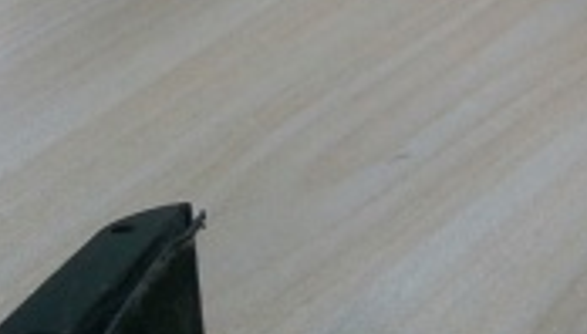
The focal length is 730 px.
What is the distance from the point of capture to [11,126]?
161 millimetres

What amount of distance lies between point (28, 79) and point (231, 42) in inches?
1.73

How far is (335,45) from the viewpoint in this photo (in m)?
0.165

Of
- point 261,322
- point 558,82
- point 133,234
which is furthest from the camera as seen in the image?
point 558,82

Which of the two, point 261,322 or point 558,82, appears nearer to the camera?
point 261,322

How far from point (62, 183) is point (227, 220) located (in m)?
0.034

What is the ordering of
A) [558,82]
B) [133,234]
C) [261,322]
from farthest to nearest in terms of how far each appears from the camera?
1. [558,82]
2. [261,322]
3. [133,234]

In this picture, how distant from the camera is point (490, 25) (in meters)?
0.163

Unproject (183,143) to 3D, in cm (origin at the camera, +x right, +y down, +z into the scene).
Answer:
(-2.1, -0.5, 15.4)

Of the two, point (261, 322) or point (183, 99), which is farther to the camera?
point (183, 99)

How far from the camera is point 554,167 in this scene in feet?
0.458

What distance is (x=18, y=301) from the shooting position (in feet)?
0.448

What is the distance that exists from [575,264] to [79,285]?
0.087 metres

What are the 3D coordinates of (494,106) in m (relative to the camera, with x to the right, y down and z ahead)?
(0.042, -0.013, 0.150)

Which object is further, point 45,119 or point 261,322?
point 45,119

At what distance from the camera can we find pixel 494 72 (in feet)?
0.508

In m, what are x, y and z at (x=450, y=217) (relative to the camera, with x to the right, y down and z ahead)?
(0.030, 0.010, 0.136)

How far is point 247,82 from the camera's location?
0.161 meters

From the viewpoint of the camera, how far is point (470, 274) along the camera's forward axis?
5.06 inches

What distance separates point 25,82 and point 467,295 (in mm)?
105

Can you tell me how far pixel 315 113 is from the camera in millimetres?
154

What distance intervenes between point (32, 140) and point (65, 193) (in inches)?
0.65

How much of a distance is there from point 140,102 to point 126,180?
20mm
